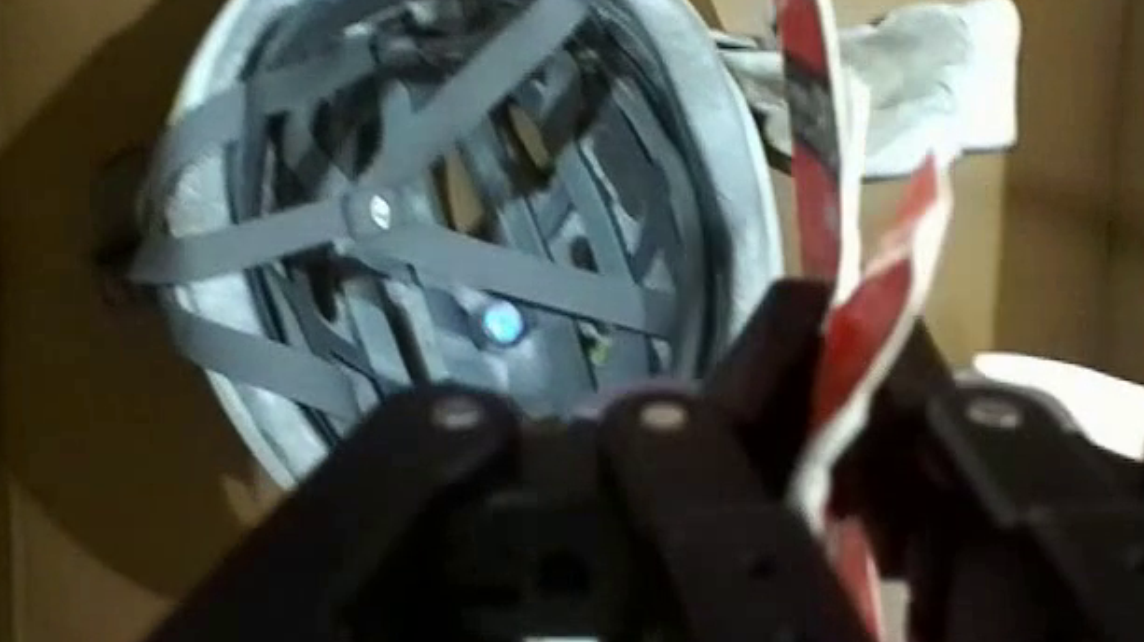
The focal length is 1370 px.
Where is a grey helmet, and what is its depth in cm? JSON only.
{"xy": [530, 223], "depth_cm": 55.7}
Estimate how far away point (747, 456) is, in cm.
12.1
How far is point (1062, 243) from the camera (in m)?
0.70
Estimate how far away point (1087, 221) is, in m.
0.71
